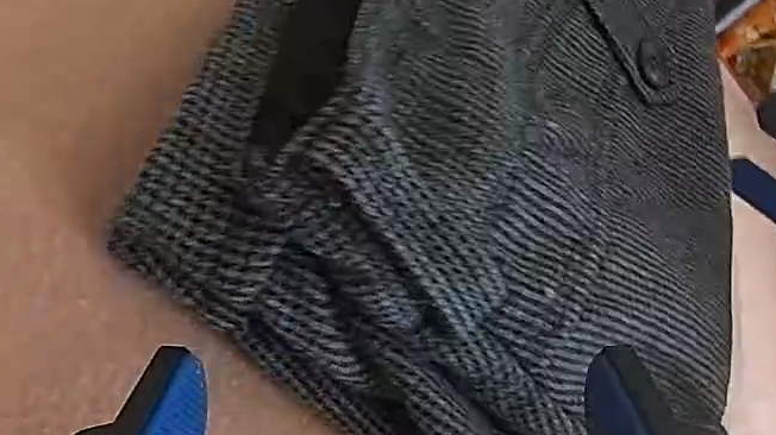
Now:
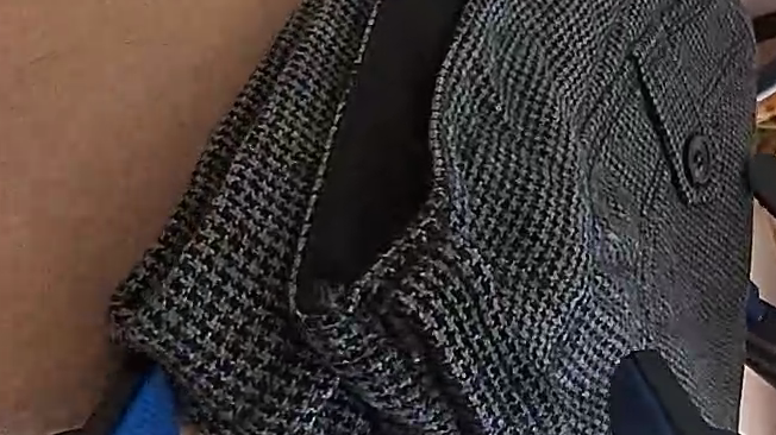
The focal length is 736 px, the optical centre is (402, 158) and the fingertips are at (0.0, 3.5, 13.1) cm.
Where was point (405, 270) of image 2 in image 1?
[322, 137]
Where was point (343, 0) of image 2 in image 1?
out of view
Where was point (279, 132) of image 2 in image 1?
[227, 61]
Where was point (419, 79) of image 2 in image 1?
[347, 5]
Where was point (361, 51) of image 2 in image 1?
out of view
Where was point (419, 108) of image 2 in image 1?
[345, 26]
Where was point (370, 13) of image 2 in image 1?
out of view
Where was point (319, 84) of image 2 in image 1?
[262, 23]
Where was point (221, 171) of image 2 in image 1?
[184, 96]
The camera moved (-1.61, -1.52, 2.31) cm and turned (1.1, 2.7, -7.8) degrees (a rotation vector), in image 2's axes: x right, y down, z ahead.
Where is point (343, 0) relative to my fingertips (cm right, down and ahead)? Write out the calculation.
In image 1: out of view, so can't triangulate
Depth by eye ~ 13.1 cm
Right of the camera = (x - centre x) * depth / focal length = (343 - 402) * 13.1 / 736 = -1.1 cm
Down from the camera = (y - centre y) * depth / focal length = (0 - 158) * 13.1 / 736 = -2.8 cm
Offset = (right, down, depth) - fingertips = (-1.1, -2.8, 13.1) - (0.0, 3.5, 13.1) = (-1.1, -6.3, 0.0) cm
Would closing now pinch that exact spot? no
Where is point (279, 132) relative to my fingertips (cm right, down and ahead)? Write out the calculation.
In image 1: (227, 61)
Lens distortion: small
Corrected for the turn = (227, 61) rotated by (-1.1, -2.7, 7.8) degrees = (205, 49)
Shift in y = 49 - 132 = -83 px
Pixels from centre = 49 - 158 = -109 px
Depth = (focal length * move down - pixels from centre * move ahead) / shift = (736 * (-1.52) - (-109) * 2.31) / (-83) = (-1118.72 - (-251.79)) / (-83) = -866.93 / (-83) = 10.4 cm
Right of the camera = (x - centre x) * depth / focal length = (279 - 402) * 10.4 / 736 = -1.7 cm
Down from the camera = (y - centre y) * depth / focal length = (132 - 158) * 10.4 / 736 = -0.4 cm
Offset = (right, down, depth) - fingertips = (-1.7, -0.4, 10.4) - (0.0, 3.5, 13.1) = (-1.7, -3.9, -2.7) cm
Would closing now pinch that exact spot? no
